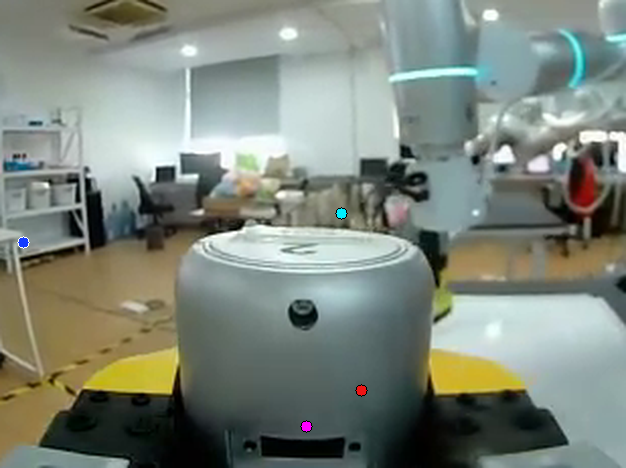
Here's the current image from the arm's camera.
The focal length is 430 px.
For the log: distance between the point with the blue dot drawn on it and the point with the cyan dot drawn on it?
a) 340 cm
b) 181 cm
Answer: a) 340 cm
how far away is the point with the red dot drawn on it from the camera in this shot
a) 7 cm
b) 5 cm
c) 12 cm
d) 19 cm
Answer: a) 7 cm
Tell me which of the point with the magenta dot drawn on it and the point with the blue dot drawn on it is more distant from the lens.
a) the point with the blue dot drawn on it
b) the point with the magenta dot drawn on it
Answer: a) the point with the blue dot drawn on it
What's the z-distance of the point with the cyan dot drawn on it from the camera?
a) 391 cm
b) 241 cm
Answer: a) 391 cm
